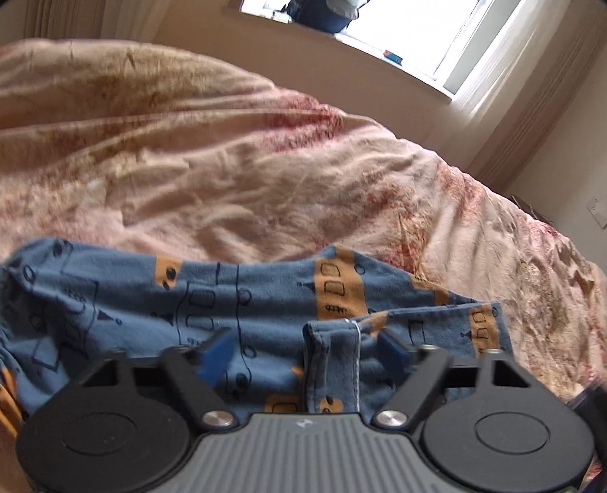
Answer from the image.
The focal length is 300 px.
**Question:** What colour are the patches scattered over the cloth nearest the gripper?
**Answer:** Orange-yellow

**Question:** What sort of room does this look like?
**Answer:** A bedroom

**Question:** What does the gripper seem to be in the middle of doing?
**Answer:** Folding or handling a printed cloth

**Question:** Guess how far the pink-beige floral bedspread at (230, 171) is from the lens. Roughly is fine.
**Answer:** 251 millimetres.

